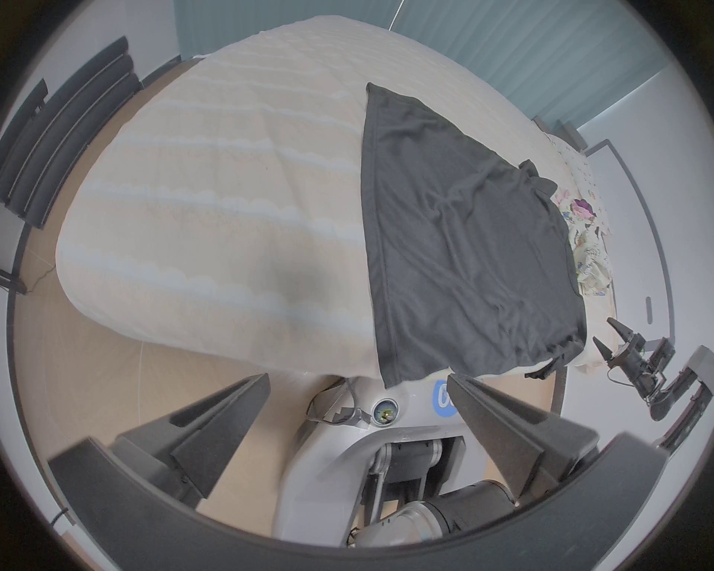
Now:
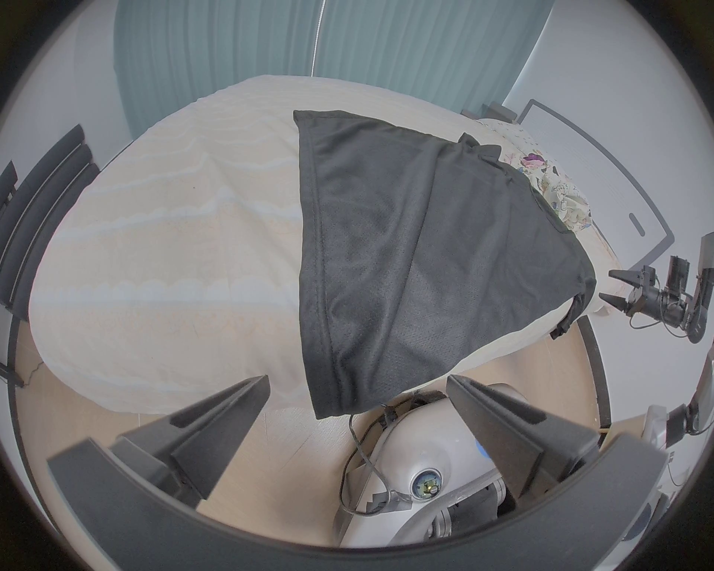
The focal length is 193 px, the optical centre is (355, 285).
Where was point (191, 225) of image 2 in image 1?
[247, 222]
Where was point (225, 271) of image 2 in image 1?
[280, 285]
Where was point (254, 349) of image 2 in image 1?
[294, 350]
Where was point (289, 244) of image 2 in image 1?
[337, 270]
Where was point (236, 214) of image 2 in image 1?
[293, 222]
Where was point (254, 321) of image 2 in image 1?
[300, 331]
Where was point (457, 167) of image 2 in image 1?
[507, 205]
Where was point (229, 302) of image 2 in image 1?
[281, 313]
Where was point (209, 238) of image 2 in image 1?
[266, 244]
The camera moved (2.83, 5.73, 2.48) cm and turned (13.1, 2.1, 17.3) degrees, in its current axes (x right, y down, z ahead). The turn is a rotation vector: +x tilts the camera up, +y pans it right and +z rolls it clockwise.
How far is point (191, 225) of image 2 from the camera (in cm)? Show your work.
In image 1: (247, 222)
Lens distortion: too large to triangulate
Depth ≈ 12.0 cm
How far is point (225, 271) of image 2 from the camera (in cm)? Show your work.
In image 1: (280, 285)
Lens distortion: too large to triangulate
Depth ≈ 10.9 cm
